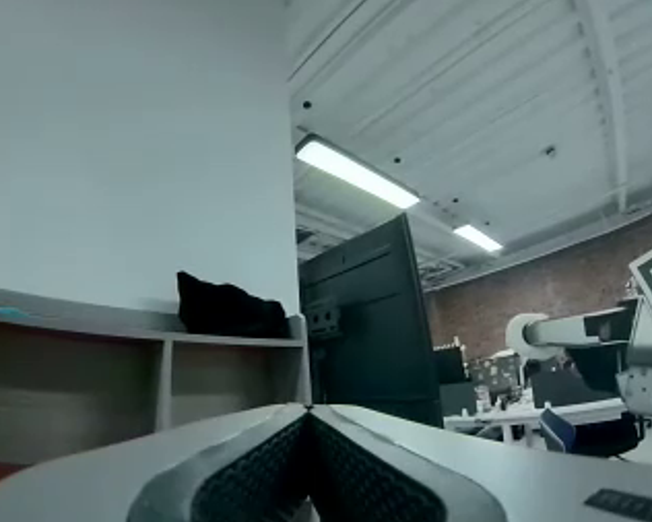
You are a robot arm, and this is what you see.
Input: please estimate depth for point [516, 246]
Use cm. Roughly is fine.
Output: 451
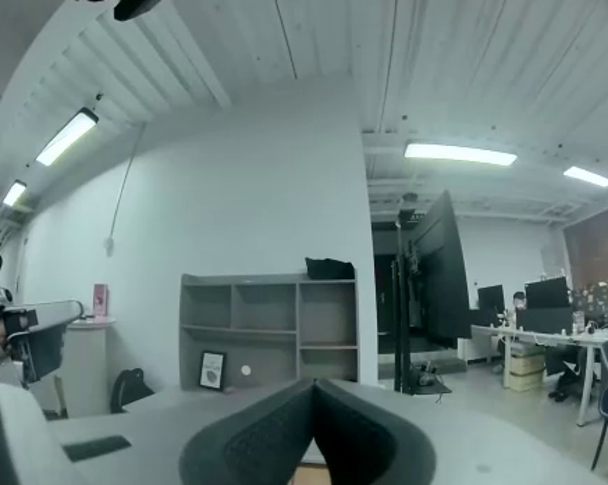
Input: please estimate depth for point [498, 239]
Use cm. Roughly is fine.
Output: 303
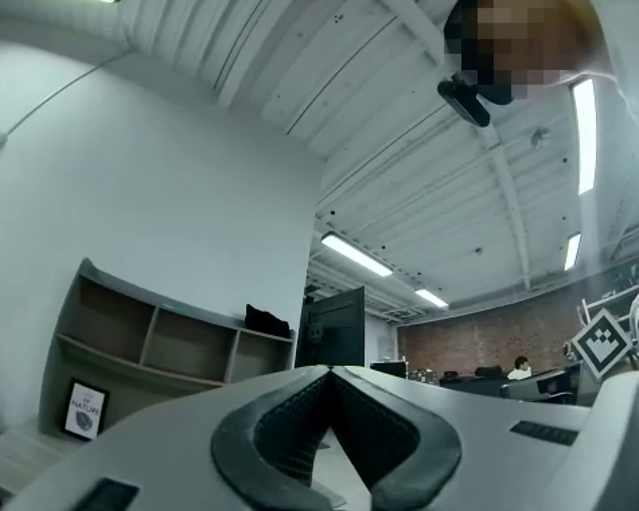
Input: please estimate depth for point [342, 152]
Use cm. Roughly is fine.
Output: 175
